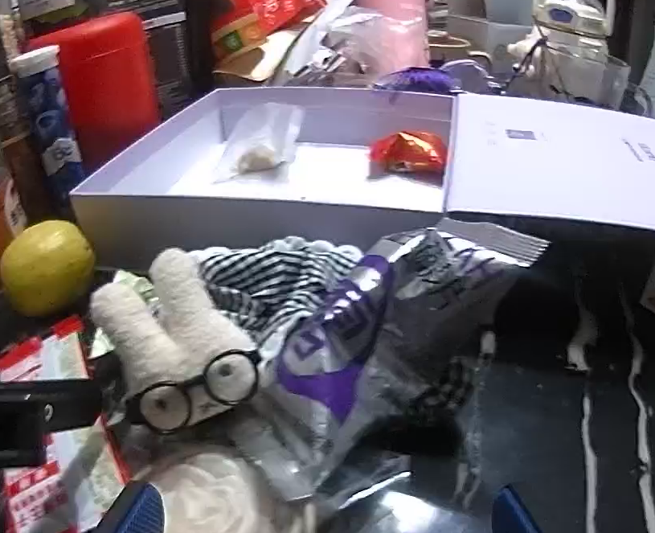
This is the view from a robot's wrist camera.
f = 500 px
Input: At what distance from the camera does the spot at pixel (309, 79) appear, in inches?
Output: about 17.3 inches
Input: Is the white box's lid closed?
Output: No, it's open.
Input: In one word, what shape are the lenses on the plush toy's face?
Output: Round
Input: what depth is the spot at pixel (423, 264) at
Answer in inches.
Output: about 6.5 inches
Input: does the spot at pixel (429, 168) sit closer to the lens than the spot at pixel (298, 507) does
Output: no
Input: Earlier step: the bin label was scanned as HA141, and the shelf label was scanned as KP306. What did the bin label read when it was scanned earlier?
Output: The bin label read HA141.
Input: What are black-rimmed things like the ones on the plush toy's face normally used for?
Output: Glasses are normally worn to help someone see more clearly.
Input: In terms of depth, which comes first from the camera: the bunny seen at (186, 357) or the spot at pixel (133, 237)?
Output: the bunny seen at (186, 357)
